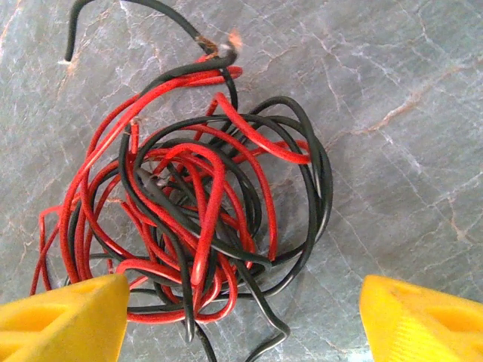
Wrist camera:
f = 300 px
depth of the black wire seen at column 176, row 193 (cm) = 16.2
